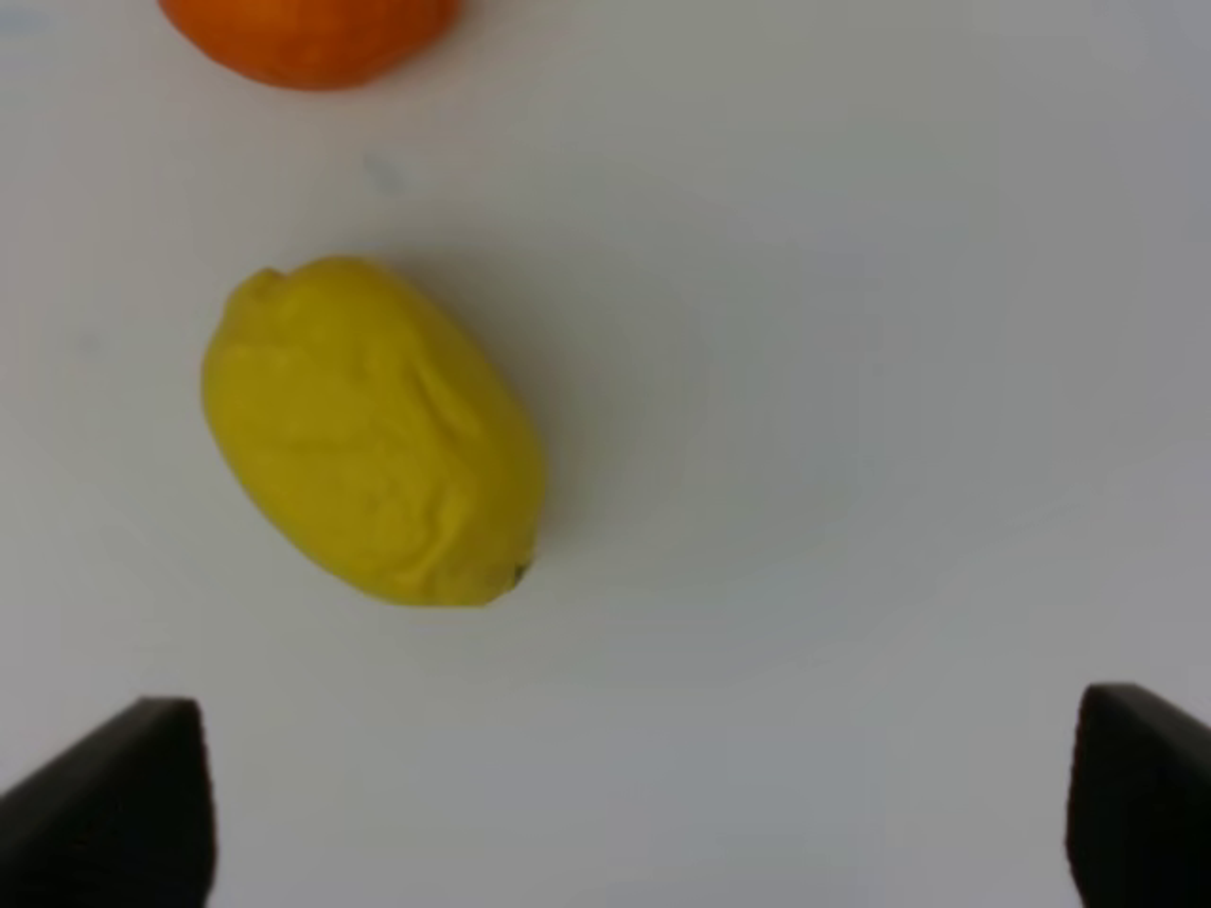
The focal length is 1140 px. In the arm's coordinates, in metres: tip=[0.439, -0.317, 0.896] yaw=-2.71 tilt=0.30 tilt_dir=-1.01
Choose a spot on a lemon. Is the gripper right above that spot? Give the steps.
Lemon: pixel (360, 415)
Spot straight below the gripper: (643, 524)
Offset right in the picture ≈ -0.056 m
Offset up in the picture ≈ 0.030 m
Picture right, in the arm's axes = (cos(yaw), sin(yaw)) = (cos(-2.71), sin(-2.71)) = (-0.908, -0.418)
Picture up, in the arm's axes = (-sin(yaw), cos(yaw)) = (0.418, -0.908)
Move = offset right × picture right + offset up × picture up = -0.056 × (-0.908, -0.418) + 0.030 × (0.418, -0.908) = (0.063, -0.004) m
New position = tip + move = (0.439, -0.317) + (0.063, -0.004) = (0.502, -0.321) m
Distance to move = √(0.063² + (-0.004)²) = 0.063 m
Lined up (within 0.02 m)? 0.063 ≥ 0.02, so no
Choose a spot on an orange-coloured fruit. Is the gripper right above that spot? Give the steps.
Orange-coloured fruit: pixel (313, 46)
Spot straight below the gripper: (643, 524)
Offset right in the picture ≈ -0.067 m
Offset up in the picture ≈ 0.105 m
Picture right, in the arm's axes = (cos(yaw), sin(yaw)) = (cos(-2.71), sin(-2.71)) = (-0.908, -0.418)
Picture up, in the arm's axes = (-sin(yaw), cos(yaw)) = (0.418, -0.908)
Move = offset right × picture right + offset up × picture up = -0.067 × (-0.908, -0.418) + 0.105 × (0.418, -0.908) = (0.105, -0.067) m
New position = tip + move = (0.439, -0.317) + (0.105, -0.067) = (0.544, -0.384) m
Distance to move = √(0.105² + (-0.067)²) = 0.125 m
Lined up (within 0.02 m)? 0.125 ≥ 0.02, so no
